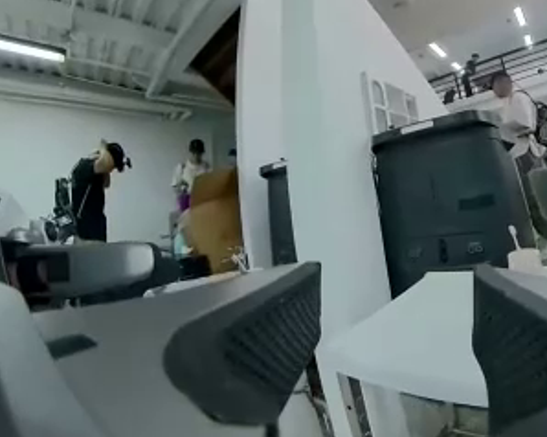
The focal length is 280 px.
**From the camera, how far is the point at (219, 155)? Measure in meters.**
4.40 m

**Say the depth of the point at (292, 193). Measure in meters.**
1.01 m

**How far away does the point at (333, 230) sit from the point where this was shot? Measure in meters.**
0.88 m

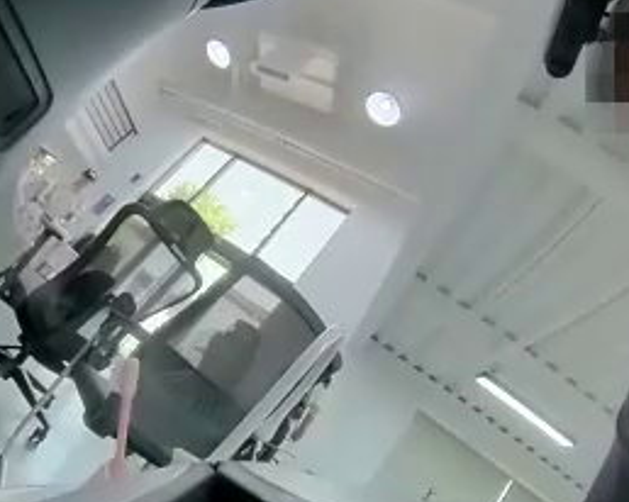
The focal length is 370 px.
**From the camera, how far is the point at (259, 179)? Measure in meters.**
6.38 m

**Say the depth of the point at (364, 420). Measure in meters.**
4.45 m

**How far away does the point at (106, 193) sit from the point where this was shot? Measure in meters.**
5.71 m

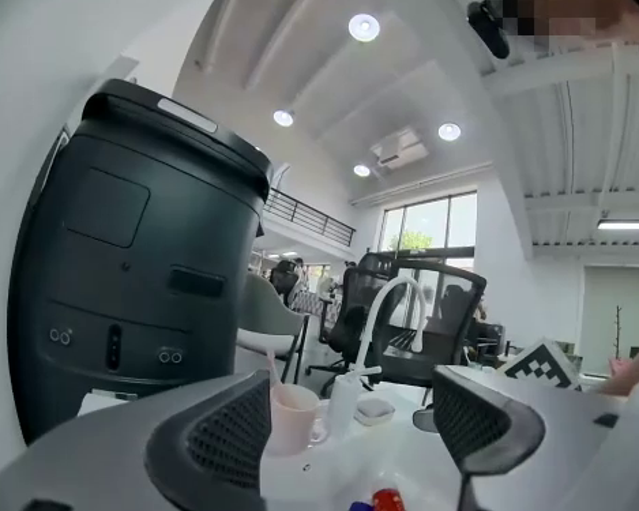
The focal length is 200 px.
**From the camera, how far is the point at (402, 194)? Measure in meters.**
6.01 m

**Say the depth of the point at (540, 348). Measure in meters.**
0.12 m

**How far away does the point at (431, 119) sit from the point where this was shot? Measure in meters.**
3.69 m

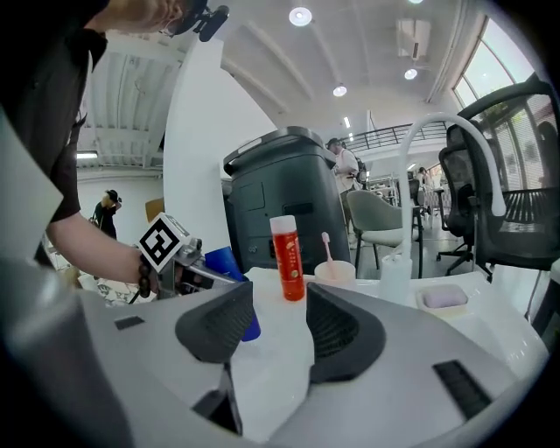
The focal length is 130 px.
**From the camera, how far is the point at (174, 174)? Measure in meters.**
0.45 m

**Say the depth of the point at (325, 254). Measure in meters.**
0.49 m

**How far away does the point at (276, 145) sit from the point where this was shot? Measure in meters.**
0.52 m

